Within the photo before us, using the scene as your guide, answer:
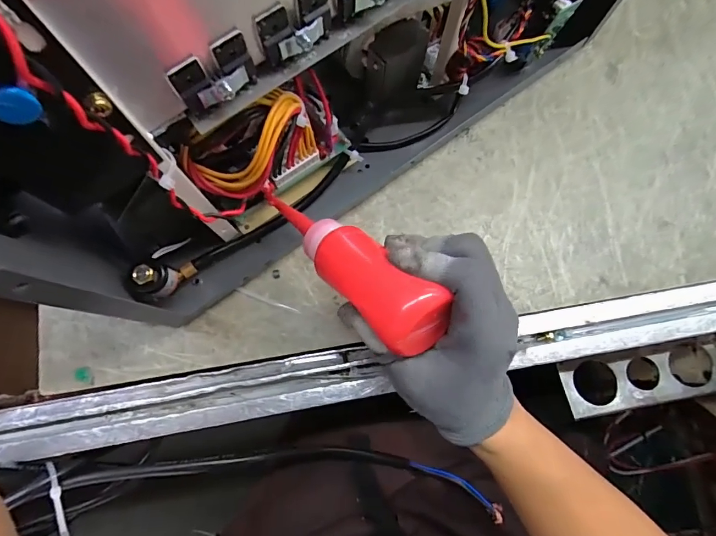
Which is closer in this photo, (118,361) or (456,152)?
(118,361)

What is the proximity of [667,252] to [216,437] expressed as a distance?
0.726 metres

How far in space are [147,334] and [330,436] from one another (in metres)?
0.225

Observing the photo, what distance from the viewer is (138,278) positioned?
257mm

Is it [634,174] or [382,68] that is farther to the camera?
[634,174]

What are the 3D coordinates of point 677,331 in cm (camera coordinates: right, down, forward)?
(25.6, 5.1, 32.3)

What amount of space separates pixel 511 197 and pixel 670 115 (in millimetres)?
173

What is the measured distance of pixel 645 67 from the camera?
37.6 cm

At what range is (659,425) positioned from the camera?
0.675 m

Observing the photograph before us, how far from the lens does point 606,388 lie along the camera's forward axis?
361 millimetres

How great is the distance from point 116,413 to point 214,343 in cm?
9.2

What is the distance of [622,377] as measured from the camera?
365mm

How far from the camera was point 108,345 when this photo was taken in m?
0.314

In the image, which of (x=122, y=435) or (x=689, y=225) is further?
(x=689, y=225)

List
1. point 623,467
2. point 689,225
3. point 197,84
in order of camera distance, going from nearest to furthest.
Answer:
point 197,84
point 689,225
point 623,467

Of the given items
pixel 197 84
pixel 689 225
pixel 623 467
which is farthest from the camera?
pixel 623 467

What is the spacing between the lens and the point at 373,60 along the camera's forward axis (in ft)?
0.973

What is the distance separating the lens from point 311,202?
33.0cm

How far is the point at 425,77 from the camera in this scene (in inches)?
13.87

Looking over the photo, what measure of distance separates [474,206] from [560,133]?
0.344ft

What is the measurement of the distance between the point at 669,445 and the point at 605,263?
1.877 feet

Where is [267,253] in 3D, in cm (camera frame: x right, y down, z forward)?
(-7.3, -1.2, 32.6)

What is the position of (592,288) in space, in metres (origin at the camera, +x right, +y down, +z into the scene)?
(0.192, 0.016, 0.329)
